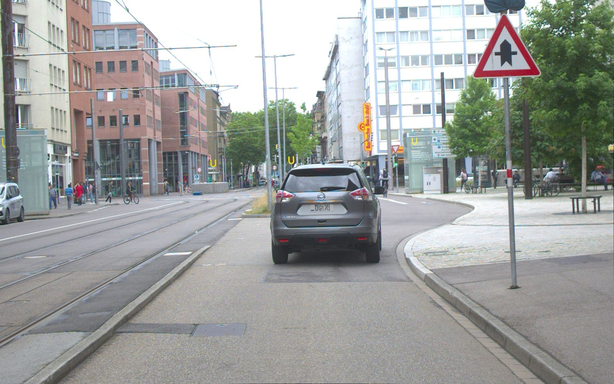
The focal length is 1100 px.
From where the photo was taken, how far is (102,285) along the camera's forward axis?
1545cm

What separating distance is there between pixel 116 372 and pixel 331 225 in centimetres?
900

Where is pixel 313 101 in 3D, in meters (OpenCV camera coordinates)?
(0.56, -5.46, 69.99)

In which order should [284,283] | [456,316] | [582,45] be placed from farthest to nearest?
[582,45]
[284,283]
[456,316]

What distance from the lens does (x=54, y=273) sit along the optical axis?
17.7 m

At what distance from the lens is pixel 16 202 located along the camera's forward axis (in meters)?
45.8

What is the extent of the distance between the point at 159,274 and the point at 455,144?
5975cm

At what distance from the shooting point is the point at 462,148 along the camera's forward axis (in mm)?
74856

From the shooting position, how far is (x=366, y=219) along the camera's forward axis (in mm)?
17312

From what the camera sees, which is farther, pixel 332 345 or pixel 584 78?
pixel 584 78

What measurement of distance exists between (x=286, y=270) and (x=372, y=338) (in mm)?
7303

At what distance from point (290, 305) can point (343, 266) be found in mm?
4925

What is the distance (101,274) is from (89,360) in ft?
26.8

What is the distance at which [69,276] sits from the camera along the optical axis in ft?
55.7

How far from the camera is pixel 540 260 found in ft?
53.5

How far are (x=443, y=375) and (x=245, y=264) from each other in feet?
34.8

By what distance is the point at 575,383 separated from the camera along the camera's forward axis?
24.6 ft

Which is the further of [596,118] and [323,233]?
[596,118]

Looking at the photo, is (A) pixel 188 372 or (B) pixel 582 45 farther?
(B) pixel 582 45

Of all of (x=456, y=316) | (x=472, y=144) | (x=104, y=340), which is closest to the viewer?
(x=104, y=340)

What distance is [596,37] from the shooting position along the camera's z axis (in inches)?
1222

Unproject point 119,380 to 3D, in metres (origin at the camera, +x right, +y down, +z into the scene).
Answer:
(-1.39, 1.44, 8.23)

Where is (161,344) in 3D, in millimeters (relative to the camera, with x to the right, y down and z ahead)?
(-1314, 1418, 10035)
